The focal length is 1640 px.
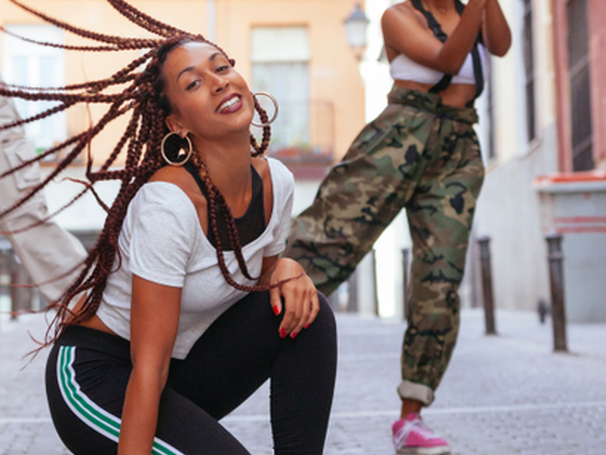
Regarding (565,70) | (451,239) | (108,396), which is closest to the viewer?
(108,396)

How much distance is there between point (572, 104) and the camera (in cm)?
1882

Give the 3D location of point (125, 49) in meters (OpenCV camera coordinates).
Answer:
(-0.42, -0.42, 3.90)

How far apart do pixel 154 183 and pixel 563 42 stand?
627 inches

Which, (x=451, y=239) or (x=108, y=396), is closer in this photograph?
(x=108, y=396)

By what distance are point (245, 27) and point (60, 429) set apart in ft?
98.4

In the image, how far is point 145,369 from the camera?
11.3 feet

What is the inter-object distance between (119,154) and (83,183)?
212 mm

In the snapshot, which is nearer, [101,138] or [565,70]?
[101,138]

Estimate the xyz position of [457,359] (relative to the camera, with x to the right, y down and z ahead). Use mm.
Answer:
(928, 795, 9987)

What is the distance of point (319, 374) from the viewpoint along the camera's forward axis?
3838 mm

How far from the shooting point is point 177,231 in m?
3.50

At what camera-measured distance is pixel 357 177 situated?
224 inches

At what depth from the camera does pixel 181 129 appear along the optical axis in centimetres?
366

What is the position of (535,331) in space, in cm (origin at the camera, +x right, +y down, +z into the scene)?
(196, 87, 1400)

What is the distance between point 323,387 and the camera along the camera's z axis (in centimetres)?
384

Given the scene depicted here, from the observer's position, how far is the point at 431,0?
19.3 feet

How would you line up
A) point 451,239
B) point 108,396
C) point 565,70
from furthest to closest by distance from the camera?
point 565,70 > point 451,239 > point 108,396

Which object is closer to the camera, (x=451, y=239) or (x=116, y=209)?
(x=116, y=209)

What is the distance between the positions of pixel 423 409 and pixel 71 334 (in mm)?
2719

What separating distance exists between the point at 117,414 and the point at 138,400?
26 cm

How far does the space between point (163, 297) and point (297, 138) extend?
2982 cm

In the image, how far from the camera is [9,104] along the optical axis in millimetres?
5795
